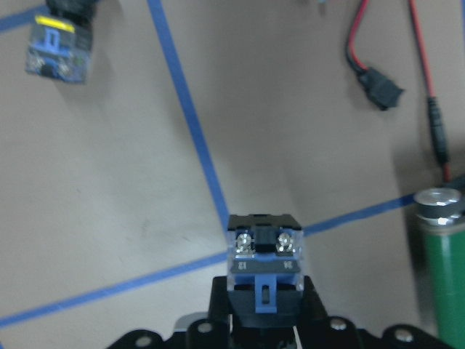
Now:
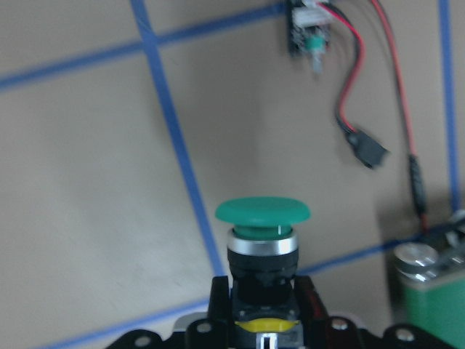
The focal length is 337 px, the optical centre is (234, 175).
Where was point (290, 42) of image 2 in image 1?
out of view
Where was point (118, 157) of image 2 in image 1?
[121, 104]
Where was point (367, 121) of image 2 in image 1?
[380, 60]
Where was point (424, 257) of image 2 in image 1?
[446, 198]
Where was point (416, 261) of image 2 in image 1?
[437, 203]
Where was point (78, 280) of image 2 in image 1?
[85, 234]
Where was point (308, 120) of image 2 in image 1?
[316, 61]
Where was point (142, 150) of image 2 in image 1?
[145, 97]
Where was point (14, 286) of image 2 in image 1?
[24, 240]
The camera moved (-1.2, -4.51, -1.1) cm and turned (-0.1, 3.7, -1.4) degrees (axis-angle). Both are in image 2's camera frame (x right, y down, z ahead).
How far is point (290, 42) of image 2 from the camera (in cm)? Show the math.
In image 1: out of view, so can't triangulate
Estimated depth ≈ 27.0 cm
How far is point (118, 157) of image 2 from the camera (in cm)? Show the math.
In image 1: (121, 104)
Lens distortion: small
Corrected for the turn = (121, 104) rotated by (0.1, -3.7, 1.4) degrees = (98, 99)
Disparity in y = 99 - 157 = -58 px
Pixels from centre = 99 - 175 = -76 px
Depth = (focal length · move down - pixels from centre · move ahead) / disparity = (337 · (-4.51) - (-76) · (-1.1)) / (-58) = (-1519.87 - 83.6) / (-58) = -1603.47 / (-58) = 27.6 cm
